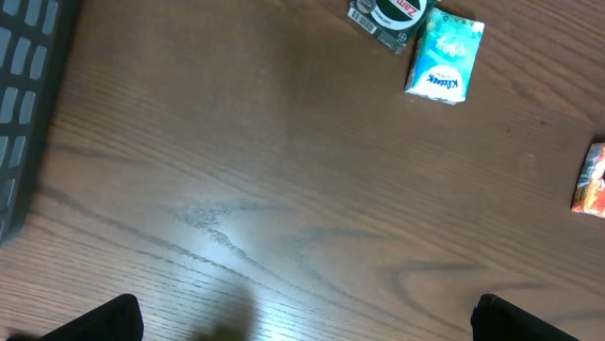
the teal packet near 452,33 lateral displacement - right 5in
the teal packet near 452,33 distance along gripper axis - 11in
TCP vertical move in camera frame for the teal packet near 452,33 - up
